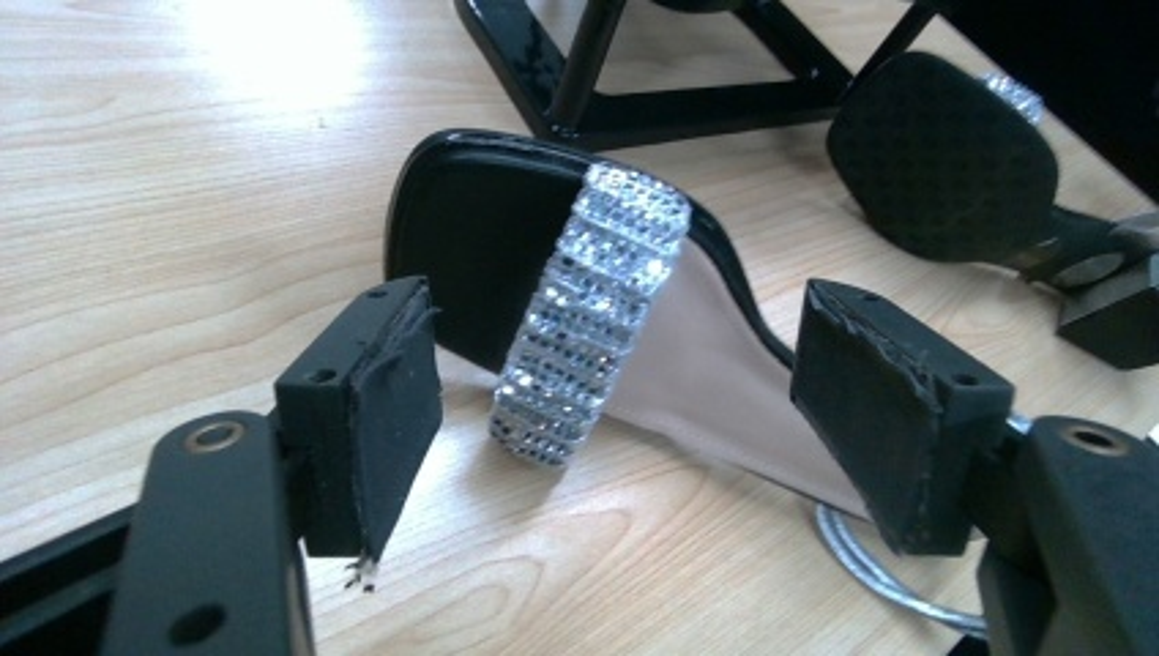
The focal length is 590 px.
Prompt: What would you say the width of the sparkly silver strap near (616, 247) is? Use cm.
Response: Approximately 2.8 centimeters.

Prompt: What depth would a depth sensor at the camera report for the sparkly silver strap near (616, 247)? Use cm.
Response: Approximately 15.2 centimeters.

